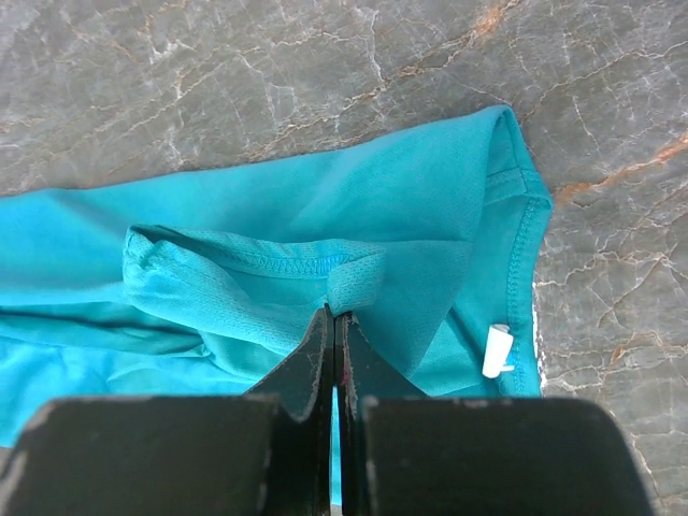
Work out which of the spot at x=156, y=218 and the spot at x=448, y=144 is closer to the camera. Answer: The spot at x=448, y=144 is in front.
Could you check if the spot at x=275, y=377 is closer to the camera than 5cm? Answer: Nope.
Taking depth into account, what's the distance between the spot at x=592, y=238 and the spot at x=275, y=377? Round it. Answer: 20cm
